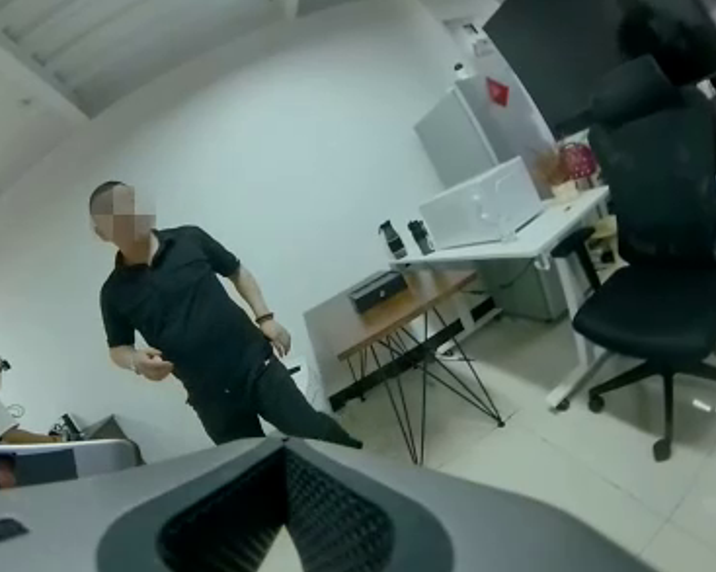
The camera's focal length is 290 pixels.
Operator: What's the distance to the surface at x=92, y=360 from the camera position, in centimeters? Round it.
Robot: The estimated depth of the surface at x=92, y=360 from the camera is 147 centimeters.
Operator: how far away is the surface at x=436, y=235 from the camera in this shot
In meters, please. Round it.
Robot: Along the camera's viewing axis, the surface at x=436, y=235 is 1.52 meters out.
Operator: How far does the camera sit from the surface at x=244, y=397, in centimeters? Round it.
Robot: The surface at x=244, y=397 lies at roughly 93 centimeters from the camera.
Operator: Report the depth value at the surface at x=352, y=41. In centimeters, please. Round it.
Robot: The distance between the lens and the surface at x=352, y=41 is 191 centimeters.
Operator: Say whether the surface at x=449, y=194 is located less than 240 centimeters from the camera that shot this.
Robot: Yes
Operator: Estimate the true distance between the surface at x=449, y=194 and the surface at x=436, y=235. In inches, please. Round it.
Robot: Going straight from the surface at x=449, y=194 to the surface at x=436, y=235 covers 11 inches.
